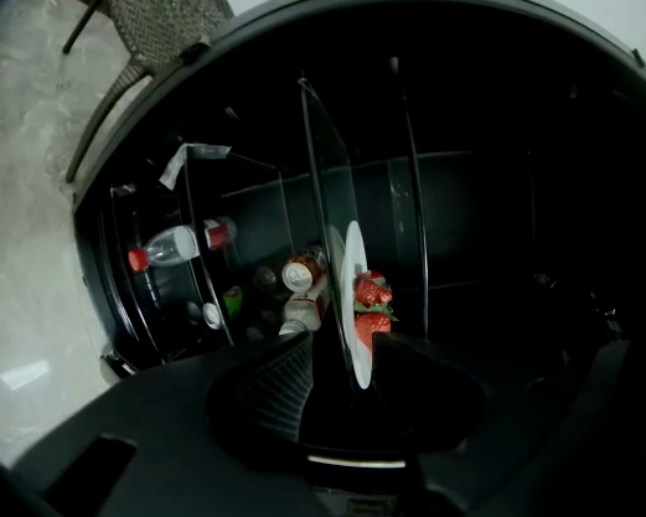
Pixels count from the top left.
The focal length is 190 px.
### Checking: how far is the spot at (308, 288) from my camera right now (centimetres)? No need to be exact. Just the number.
33

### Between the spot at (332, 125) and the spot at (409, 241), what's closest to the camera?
spot at (332, 125)

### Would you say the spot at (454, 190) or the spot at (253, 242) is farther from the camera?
spot at (253, 242)

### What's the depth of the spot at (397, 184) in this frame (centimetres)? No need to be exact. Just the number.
32

